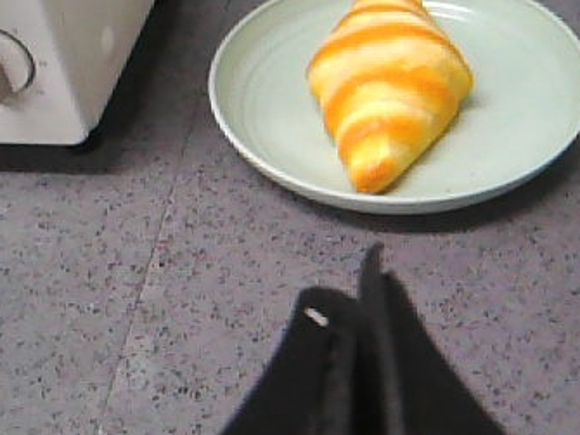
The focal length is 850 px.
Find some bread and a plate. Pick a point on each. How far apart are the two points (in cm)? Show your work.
Bread: pixel (390, 80), depth ~ 40.8 cm
Plate: pixel (525, 111), depth ~ 44.2 cm
Difference across the image ~ 7.4 cm
Depth difference = 44.2 - 40.8 = 3.4 cm
Distance = sqrt(difference across the image**2 + depth difference**2) = sqrt(7.4**2 + 3.4**2) = 8.1 cm
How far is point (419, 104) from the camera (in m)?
0.406
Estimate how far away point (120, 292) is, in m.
0.373
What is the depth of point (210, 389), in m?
0.335
